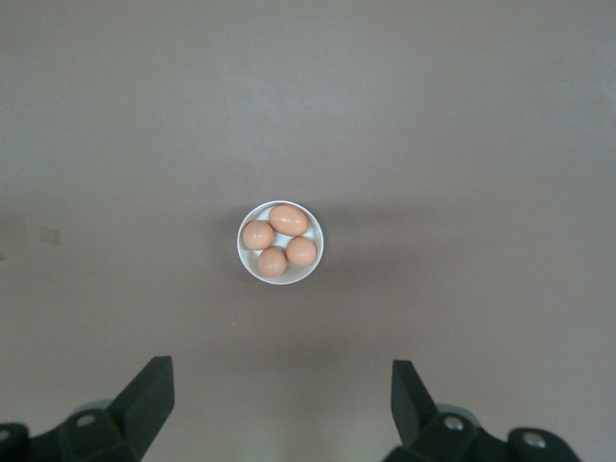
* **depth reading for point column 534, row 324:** 23.5 inches
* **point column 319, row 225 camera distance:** 20.4 inches
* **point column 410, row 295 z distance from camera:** 22.9 inches
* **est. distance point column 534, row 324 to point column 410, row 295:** 8.4 inches
